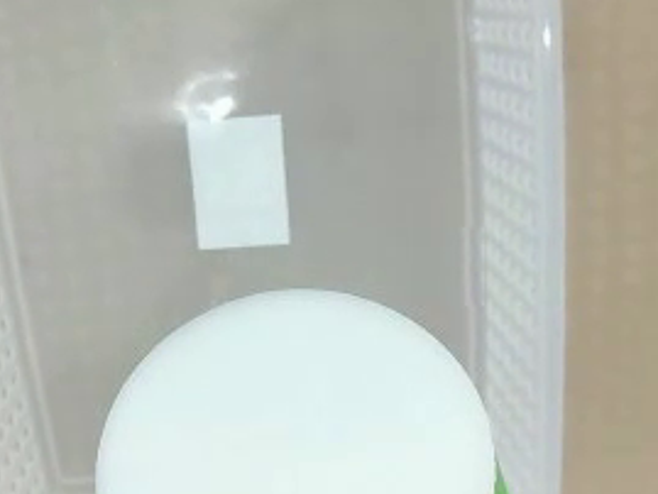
camera to point <111, 172> distance pls
Give it in cm.

Maybe 33.0 cm.

how far apart point <304, 385> and point <228, 128>
Give it in cm.

Best guess: 22.3 cm.

Measure the straight-line distance from point <551, 316> to point <167, 414>. Give it in cm.

Roughly 18.7 cm in a straight line.

What's the distance to point <228, 128> from the camera position (cm)?

About 32.8 cm from the camera.

Answer this for the image: point <91, 419> closer to the camera than point <304, 385>? (yes/no)

No

For point <167, 414> and point <470, 1>, which is farther from the camera?

Point <470, 1>, it's more distant.

From this vantage point, how far off is point <551, 316> (cm)?

Roughly 27.7 cm.

